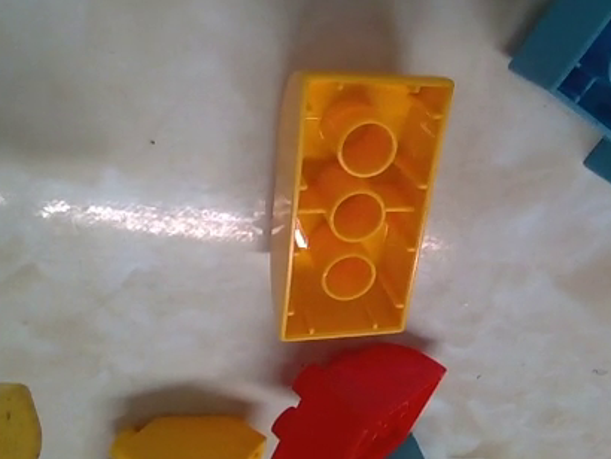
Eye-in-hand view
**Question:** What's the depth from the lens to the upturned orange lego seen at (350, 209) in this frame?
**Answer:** 13.1 cm

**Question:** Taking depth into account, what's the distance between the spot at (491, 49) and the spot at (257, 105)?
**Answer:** 5.8 cm

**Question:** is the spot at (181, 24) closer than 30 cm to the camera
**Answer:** yep

